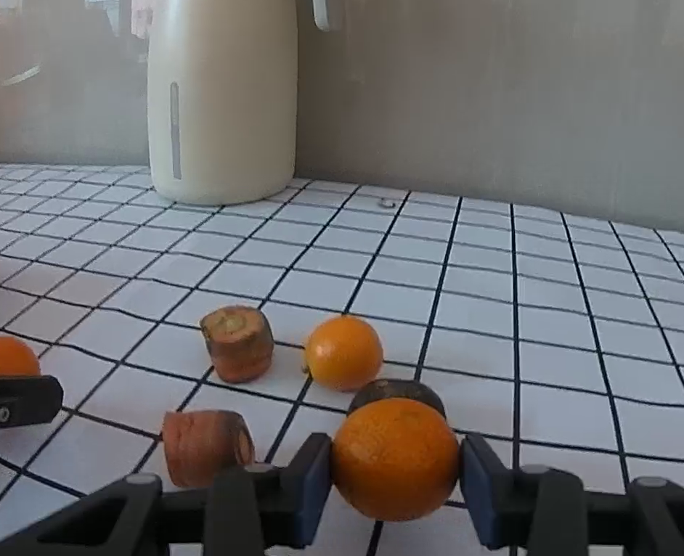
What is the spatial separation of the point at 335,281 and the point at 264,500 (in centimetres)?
24.6

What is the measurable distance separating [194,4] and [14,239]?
23.9 cm

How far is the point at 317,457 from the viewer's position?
124 millimetres

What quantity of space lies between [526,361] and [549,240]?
0.594 feet

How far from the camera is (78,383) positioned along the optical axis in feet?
0.78

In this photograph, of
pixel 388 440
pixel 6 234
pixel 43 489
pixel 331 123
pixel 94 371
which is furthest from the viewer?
pixel 331 123

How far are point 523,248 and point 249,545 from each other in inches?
14.39

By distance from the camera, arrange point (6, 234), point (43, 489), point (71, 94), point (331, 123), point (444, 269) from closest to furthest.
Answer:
point (43, 489) < point (444, 269) < point (6, 234) < point (331, 123) < point (71, 94)

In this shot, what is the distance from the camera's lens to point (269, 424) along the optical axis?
0.725 feet

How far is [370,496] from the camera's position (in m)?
0.12

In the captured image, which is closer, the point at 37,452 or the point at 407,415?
the point at 407,415

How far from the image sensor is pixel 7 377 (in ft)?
0.56

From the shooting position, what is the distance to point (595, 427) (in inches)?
8.61

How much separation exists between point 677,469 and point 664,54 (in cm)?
39.2

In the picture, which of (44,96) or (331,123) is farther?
(44,96)

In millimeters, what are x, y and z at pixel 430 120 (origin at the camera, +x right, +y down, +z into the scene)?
(81, -150, 494)

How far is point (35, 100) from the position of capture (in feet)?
1.97

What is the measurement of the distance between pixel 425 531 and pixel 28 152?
700 mm

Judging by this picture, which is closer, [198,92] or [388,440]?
[388,440]

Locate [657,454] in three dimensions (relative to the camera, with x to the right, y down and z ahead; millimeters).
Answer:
(138, 77, 200)

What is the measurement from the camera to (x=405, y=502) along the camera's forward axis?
124 mm

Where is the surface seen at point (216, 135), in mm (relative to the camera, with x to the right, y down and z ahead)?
(-103, -117, 425)

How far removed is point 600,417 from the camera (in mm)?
224
